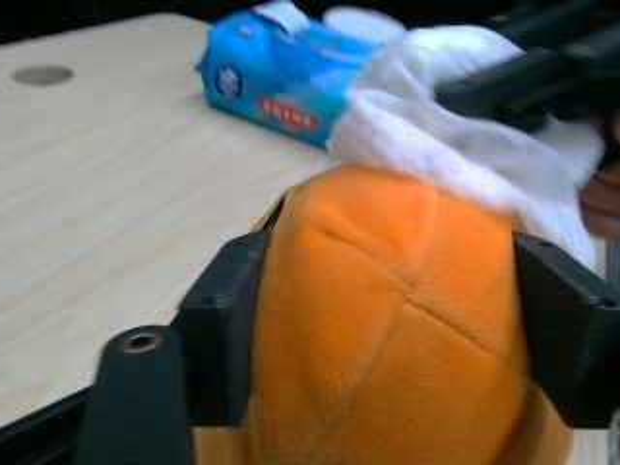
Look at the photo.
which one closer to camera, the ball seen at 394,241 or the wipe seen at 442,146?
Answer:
ball
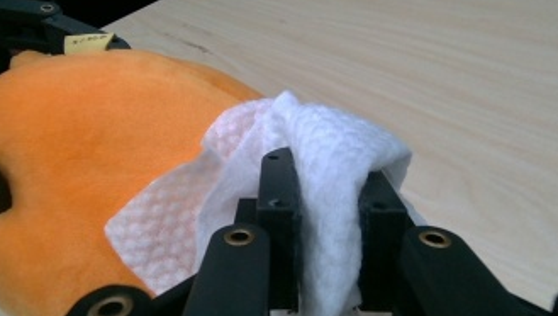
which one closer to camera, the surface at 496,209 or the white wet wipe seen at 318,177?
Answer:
white wet wipe seen at 318,177
